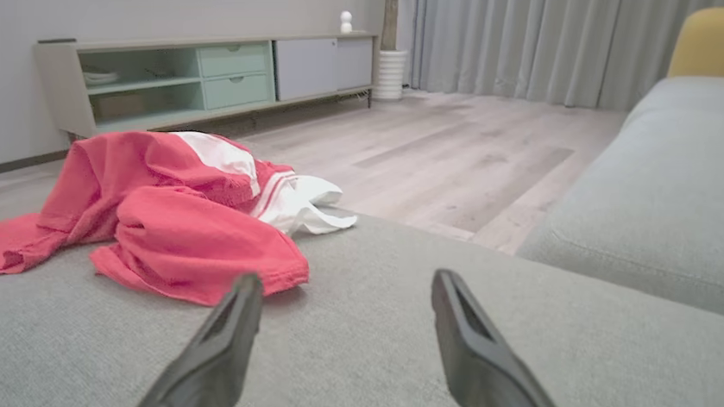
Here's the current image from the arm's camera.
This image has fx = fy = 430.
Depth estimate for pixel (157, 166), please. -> I'd estimate 40.7 cm.
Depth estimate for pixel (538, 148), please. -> I'd estimate 222.5 cm.
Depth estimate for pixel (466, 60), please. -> I'd estimate 381.5 cm.
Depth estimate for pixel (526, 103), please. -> I'd estimate 347.9 cm.
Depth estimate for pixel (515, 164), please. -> I'd estimate 196.3 cm.
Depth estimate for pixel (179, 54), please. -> I'd estimate 207.6 cm.
